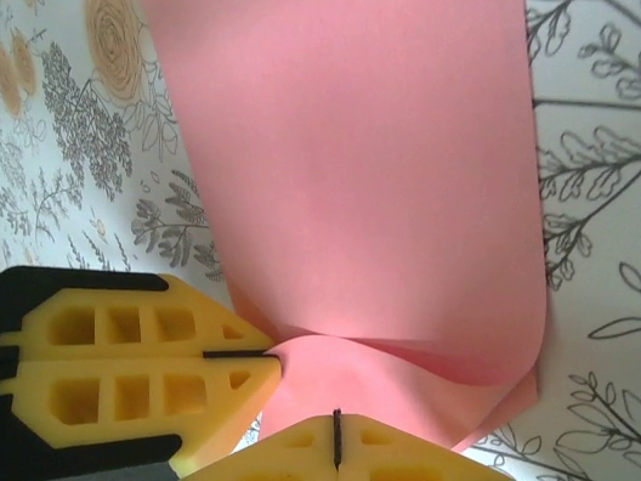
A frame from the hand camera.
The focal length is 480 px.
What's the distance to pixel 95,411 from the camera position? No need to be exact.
11 cm
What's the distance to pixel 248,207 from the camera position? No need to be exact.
13 cm
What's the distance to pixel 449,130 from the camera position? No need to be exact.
8 cm
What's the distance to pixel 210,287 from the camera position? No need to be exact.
16 cm
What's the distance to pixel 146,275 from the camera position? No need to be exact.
13 cm
